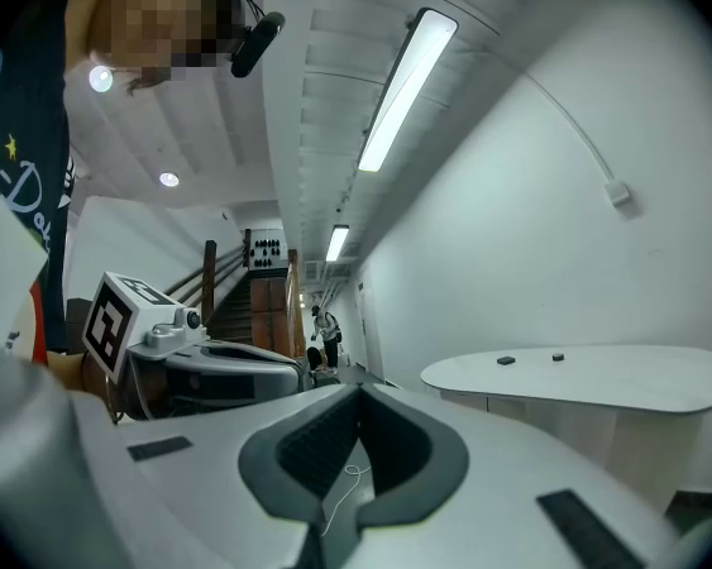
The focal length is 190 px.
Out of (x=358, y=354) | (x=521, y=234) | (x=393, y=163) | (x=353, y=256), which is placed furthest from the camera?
(x=358, y=354)

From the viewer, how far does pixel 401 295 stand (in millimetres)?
2235

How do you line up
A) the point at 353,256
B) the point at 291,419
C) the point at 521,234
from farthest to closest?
the point at 353,256, the point at 521,234, the point at 291,419

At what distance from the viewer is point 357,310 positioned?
4.134 meters

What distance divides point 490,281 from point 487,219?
1.295 feet

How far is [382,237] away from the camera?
8.646 ft

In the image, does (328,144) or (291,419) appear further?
(328,144)

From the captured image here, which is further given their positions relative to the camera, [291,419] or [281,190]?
[281,190]

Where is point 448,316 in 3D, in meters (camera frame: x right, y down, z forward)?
(0.761, 0.265, 1.468)

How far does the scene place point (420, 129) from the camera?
137.9cm

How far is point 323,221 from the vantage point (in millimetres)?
2754

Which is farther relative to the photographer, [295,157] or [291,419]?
[295,157]

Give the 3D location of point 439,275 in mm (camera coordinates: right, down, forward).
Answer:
(714, -84, 1555)

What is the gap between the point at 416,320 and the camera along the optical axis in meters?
1.954

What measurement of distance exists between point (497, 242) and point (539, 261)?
0.289 meters

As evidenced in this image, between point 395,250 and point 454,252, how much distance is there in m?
1.009

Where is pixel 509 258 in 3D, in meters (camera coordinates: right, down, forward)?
(0.875, -0.154, 0.913)

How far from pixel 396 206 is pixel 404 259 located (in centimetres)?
65.8

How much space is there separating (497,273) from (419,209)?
1036mm

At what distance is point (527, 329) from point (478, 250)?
583 millimetres

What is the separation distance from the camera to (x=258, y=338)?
76.6cm

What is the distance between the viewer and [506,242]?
91.9 cm

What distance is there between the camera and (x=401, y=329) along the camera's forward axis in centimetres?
229.8
